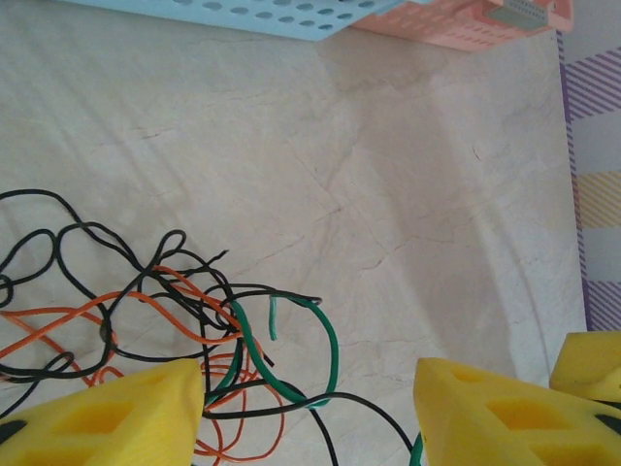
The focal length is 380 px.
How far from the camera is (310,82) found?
0.243m

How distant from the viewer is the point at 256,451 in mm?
209

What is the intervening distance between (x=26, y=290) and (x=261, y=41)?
17.4cm

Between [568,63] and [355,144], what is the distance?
1.772ft

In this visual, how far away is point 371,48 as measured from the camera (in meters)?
0.281

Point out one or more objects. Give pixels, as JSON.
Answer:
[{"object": "cables", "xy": [194, 320]}]

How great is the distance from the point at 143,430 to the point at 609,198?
2.383ft

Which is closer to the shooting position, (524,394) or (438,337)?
(524,394)

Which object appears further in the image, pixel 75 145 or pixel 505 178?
pixel 505 178

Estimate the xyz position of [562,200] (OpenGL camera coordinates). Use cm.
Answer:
(36.0, 4.7, -52.7)

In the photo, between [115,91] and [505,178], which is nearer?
[115,91]

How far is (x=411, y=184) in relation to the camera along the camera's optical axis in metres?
0.306

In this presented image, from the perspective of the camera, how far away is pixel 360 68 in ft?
0.893

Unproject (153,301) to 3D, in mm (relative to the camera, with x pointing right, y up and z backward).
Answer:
(-67, -30, -169)

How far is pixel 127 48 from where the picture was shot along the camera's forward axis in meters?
0.173

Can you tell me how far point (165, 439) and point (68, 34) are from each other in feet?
0.552

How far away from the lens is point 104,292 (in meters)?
0.164

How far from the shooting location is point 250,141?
0.213 meters
